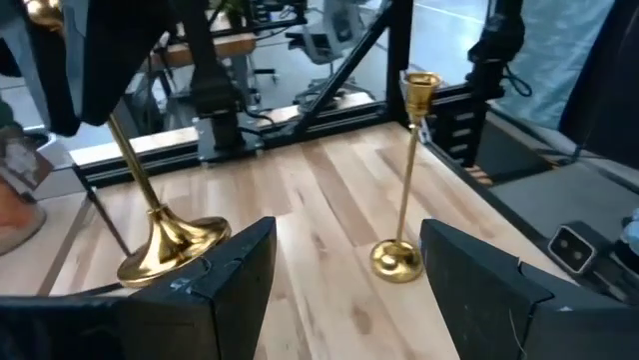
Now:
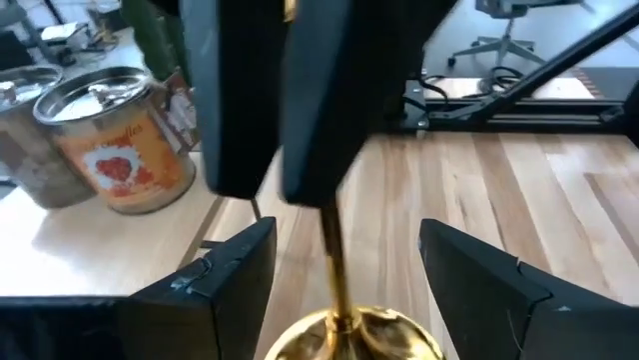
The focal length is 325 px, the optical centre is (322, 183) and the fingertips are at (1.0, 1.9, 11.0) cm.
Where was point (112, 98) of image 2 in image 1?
out of view
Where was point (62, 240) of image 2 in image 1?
out of view
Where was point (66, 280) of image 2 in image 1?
out of view
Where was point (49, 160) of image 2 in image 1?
out of view
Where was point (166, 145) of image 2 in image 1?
[7, 187]
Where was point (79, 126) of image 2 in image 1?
out of view
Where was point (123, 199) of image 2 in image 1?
out of view
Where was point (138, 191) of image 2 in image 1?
out of view
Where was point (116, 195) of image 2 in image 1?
out of view
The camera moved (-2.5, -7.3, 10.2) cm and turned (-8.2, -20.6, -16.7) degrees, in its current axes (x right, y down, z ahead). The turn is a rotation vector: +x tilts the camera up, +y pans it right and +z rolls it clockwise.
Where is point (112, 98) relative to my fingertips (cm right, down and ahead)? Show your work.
Match in image 1: out of view, so can't triangulate
Estimated depth ≈ 22.2 cm
Right of the camera ≈ -14.5 cm
Down from the camera ≈ -5.9 cm
Offset = (right, down, depth) − fingertips = (-14.5, -5.9, 22.2) − (1.0, 1.9, 11.0) = (-15.5, -7.8, 11.2) cm
If I closed now, would that point be between the fingertips? no
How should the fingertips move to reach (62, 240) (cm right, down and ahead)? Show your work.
Match in image 1: out of view, so can't triangulate
Estimated depth ≈ 25.3 cm
Right of the camera ≈ -20.6 cm
Down from the camera ≈ 4.5 cm
Offset = (right, down, depth) − fingertips = (-20.6, 4.5, 25.3) − (1.0, 1.9, 11.0) = (-21.6, 2.6, 14.3) cm
If I closed now, would that point be between the fingertips? no
